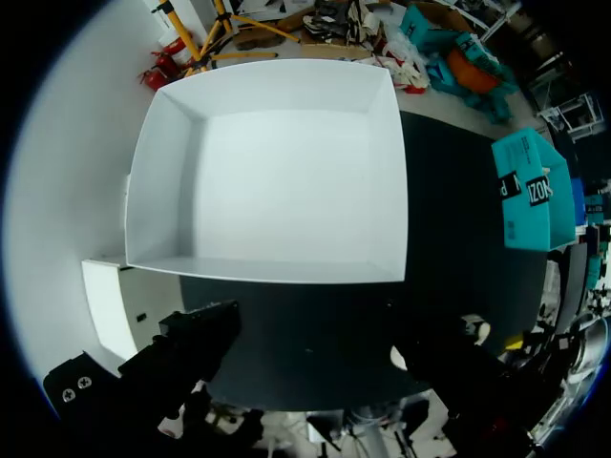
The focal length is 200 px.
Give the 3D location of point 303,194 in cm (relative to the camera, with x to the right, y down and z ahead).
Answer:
(-1.4, -6.9, 34.2)

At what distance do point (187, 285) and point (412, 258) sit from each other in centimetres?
44.6

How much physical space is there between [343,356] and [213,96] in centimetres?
55.6

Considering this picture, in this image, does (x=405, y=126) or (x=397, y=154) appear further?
(x=405, y=126)

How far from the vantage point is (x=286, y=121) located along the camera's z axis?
0.34m

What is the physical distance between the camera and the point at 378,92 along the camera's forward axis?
0.26m

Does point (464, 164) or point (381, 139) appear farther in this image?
point (464, 164)

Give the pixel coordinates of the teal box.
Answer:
[529, 190]

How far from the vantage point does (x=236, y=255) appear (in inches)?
13.54

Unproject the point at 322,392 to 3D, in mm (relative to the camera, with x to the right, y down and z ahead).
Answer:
(24, 353, 349)

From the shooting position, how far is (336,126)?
0.34m

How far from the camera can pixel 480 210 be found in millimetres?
348

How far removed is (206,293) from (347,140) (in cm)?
39.5

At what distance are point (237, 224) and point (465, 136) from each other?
559 mm

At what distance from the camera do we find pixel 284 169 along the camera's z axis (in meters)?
0.34

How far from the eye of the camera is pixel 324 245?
345 mm

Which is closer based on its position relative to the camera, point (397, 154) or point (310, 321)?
point (397, 154)

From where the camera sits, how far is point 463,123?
1.07 metres
